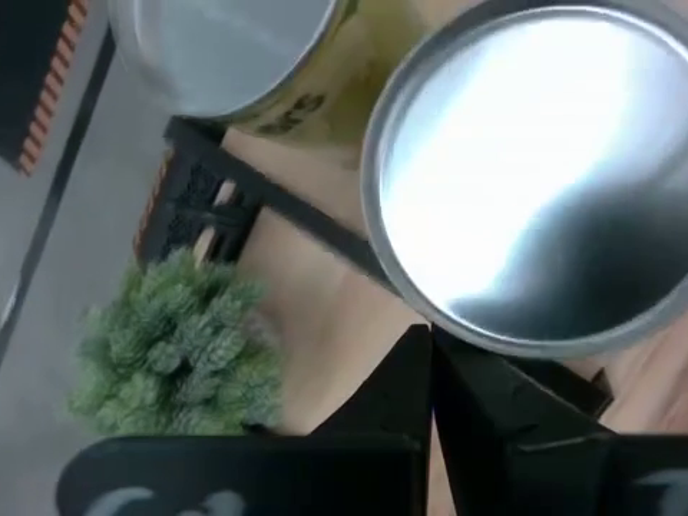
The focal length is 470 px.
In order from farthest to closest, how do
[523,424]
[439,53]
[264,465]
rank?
1. [439,53]
2. [523,424]
3. [264,465]

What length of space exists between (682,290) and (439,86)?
56mm

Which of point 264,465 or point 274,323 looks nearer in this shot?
point 264,465

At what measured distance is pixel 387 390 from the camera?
70mm

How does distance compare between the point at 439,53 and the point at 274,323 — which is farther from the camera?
the point at 274,323

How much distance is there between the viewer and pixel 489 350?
83 millimetres

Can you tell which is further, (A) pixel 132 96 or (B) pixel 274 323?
(A) pixel 132 96

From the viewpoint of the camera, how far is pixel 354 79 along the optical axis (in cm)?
12.3

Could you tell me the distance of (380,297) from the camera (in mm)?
358

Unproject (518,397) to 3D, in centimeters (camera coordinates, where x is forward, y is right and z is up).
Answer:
(6.6, 2.6, -2.1)

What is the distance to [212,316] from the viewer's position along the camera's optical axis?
0.287 meters

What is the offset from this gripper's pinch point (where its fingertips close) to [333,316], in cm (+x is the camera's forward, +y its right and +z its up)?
(26.7, -2.7, -2.6)

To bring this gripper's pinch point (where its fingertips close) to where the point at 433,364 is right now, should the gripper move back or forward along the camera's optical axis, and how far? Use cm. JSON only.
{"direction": "back", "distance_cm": 2.3}

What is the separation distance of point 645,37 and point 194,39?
0.313 ft

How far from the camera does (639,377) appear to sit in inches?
11.11

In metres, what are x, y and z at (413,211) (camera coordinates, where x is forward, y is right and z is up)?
(0.086, 0.013, 0.009)

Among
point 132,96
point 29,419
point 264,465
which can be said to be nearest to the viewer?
point 264,465

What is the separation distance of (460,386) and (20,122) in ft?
6.901

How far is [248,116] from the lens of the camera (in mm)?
114

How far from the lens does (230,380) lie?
0.285 m

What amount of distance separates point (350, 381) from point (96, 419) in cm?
17.4

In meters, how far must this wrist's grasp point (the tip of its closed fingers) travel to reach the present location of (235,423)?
0.220

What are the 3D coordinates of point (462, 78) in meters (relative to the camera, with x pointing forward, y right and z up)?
(0.085, 0.022, 0.033)

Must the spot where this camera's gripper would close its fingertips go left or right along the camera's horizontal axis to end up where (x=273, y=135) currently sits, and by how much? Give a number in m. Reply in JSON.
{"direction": "left", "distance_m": 0.040}

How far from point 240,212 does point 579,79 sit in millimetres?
343

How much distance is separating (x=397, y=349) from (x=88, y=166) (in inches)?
69.18

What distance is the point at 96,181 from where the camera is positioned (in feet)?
5.179
